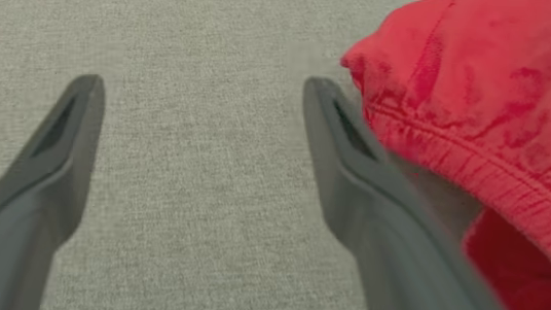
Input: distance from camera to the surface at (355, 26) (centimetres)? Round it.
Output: about 32 cm
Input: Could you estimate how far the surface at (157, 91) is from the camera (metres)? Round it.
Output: about 0.26 m
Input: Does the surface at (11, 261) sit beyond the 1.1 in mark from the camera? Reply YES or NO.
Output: YES
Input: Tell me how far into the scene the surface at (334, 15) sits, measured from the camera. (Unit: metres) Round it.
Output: about 0.33 m
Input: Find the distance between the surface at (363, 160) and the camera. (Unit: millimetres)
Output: about 87 mm
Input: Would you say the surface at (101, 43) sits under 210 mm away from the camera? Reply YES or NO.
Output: NO
